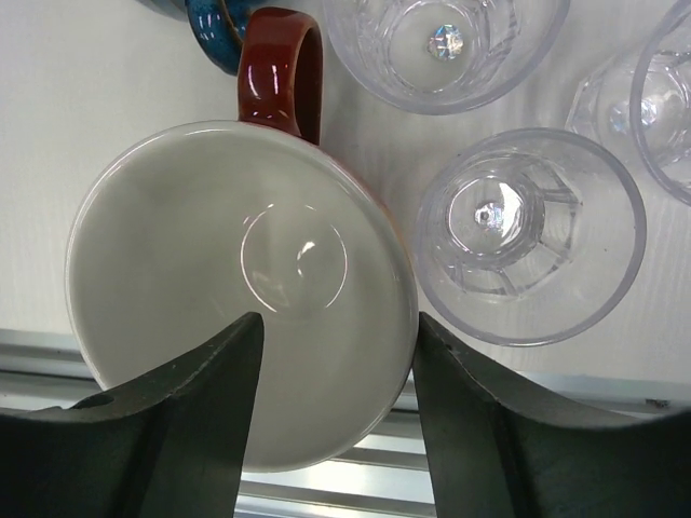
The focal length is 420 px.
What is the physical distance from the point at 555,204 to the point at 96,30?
0.715 feet

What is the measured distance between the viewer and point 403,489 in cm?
22.3

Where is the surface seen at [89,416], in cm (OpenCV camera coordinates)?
(-3.7, 2.2, 6.0)

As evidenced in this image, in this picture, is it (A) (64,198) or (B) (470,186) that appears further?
(A) (64,198)

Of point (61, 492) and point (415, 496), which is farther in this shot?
point (415, 496)

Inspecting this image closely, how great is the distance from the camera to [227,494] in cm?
10.4

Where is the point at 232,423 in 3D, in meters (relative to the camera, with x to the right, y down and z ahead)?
(-0.029, 0.041, 0.108)

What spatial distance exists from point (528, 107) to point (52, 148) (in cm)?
22.5

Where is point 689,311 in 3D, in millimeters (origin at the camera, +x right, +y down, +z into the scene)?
(150, 21, 182)

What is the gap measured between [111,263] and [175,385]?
0.266ft

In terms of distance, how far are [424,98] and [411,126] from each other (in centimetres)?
1.2

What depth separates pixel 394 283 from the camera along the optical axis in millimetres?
126

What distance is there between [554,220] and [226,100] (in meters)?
0.152

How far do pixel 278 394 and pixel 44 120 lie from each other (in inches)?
7.01

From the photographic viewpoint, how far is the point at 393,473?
0.725ft

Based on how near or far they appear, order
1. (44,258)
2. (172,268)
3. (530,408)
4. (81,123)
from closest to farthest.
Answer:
(530,408), (172,268), (81,123), (44,258)

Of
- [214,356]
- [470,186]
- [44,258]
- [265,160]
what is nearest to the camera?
[214,356]

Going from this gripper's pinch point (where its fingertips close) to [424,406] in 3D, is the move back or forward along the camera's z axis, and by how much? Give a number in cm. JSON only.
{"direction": "back", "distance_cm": 2.7}

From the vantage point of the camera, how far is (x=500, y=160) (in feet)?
0.575

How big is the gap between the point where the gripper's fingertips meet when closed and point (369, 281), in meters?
0.023

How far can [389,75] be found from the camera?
177 millimetres

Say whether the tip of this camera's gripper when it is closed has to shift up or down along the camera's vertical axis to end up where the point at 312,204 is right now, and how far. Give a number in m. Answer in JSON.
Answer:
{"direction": "up", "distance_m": 0.043}

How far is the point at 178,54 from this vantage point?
0.189 metres

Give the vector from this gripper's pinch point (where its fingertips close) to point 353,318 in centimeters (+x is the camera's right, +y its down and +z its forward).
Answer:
(0.7, 0.2, 1.8)

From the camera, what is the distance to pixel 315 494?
0.231 m

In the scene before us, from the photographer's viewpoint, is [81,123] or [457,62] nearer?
[457,62]

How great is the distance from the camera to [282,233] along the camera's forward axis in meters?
0.178
